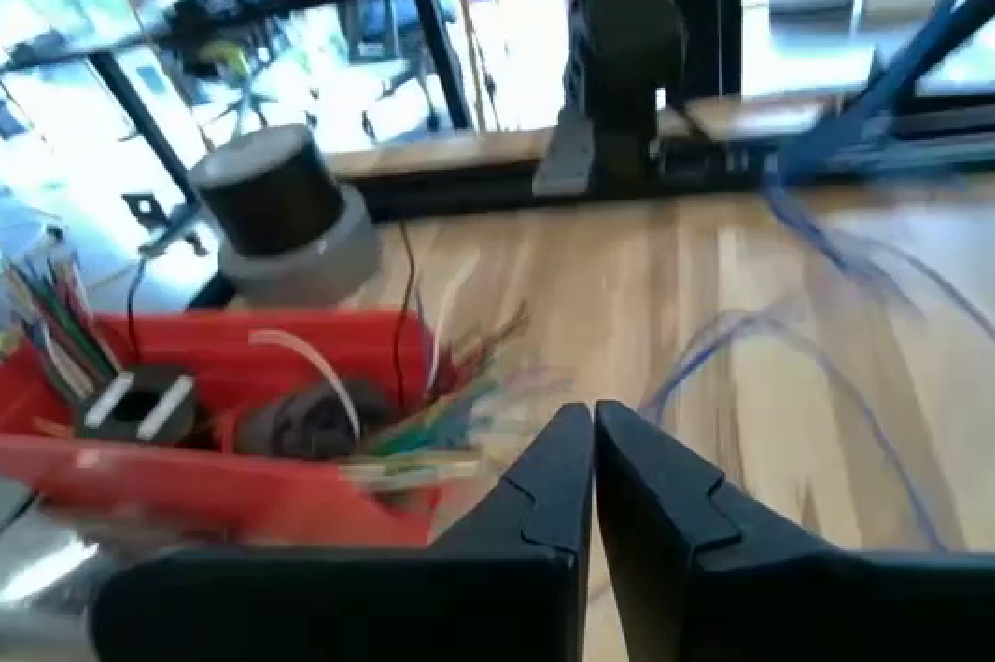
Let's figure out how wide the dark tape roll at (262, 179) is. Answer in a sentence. A grasp on the dark tape roll at (262, 179) requires a jaw opening of about 98 millimeters.
